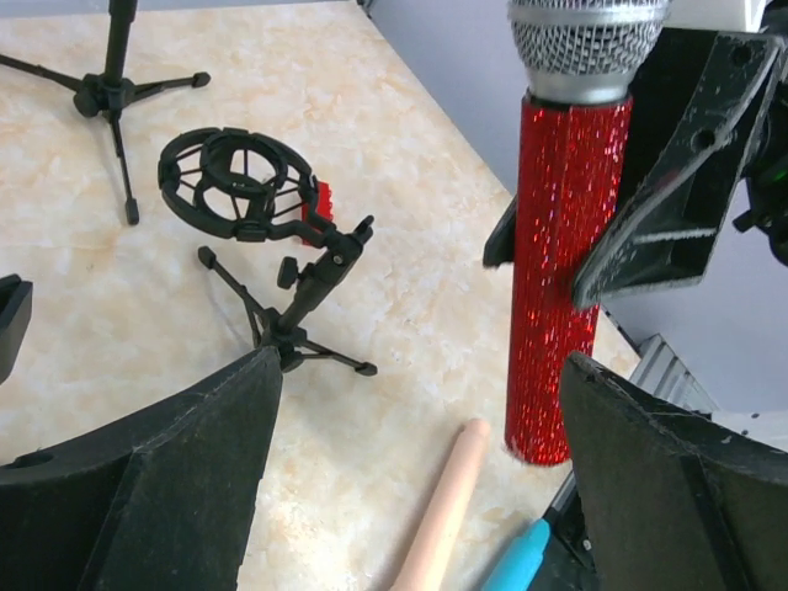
Quick one: is the glittery red microphone seen at (585,40) leftward of the tool tip? No
how far do I still have to push forward to be even with the glittery red microphone seen at (585,40)
Tell me briefly. Approximately 3.2 inches.
